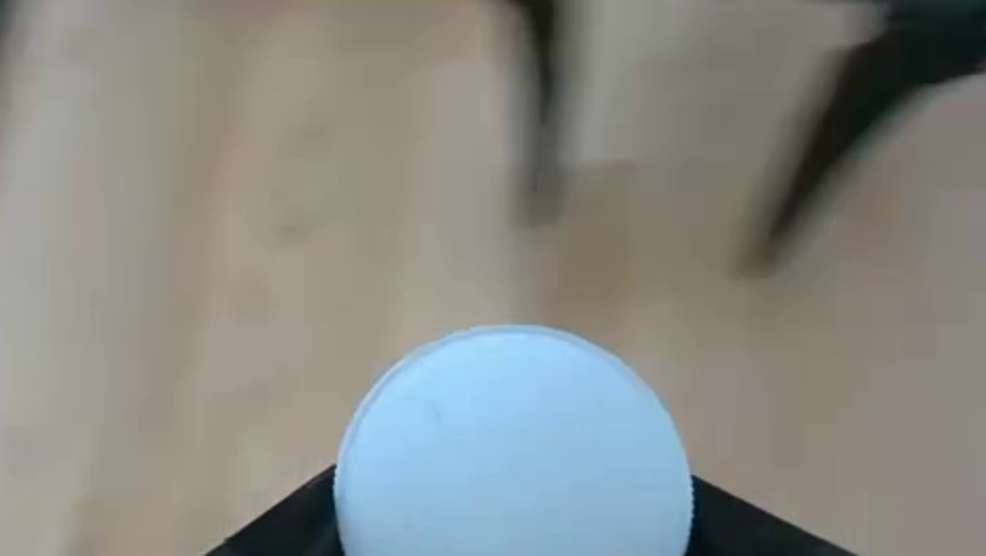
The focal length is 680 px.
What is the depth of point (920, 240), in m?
0.248
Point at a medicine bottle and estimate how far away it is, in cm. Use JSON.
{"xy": [514, 498], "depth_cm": 8.4}
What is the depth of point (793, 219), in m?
0.193
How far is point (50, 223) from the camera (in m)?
0.334
